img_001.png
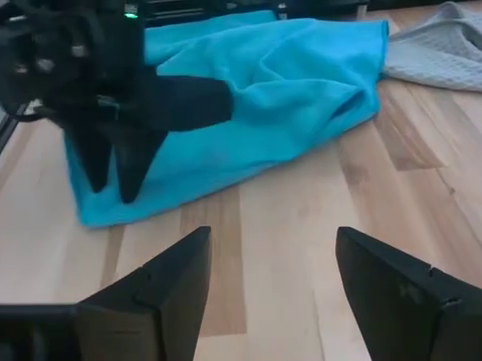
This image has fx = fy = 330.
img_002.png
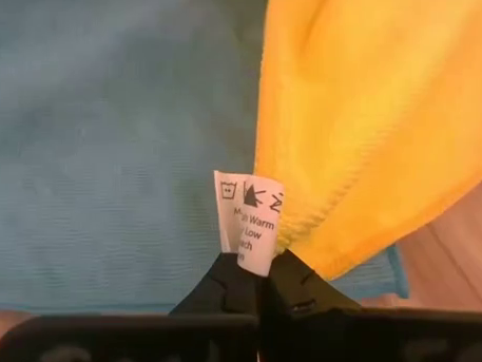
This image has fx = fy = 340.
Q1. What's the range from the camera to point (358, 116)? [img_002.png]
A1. 14.8 cm.

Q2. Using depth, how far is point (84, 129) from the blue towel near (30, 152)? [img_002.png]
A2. 2.8 cm.

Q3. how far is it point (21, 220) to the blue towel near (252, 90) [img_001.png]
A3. 22.0 cm.

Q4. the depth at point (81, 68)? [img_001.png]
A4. 18.5 cm.

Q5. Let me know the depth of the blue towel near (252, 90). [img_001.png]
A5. 28.0 cm.

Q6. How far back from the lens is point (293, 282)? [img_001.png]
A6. 21.6 cm.

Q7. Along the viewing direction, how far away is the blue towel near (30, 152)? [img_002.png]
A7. 16.2 cm.

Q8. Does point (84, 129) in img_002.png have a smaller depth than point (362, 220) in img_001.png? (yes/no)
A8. Yes.

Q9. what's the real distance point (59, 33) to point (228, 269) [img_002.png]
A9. 17.1 cm.

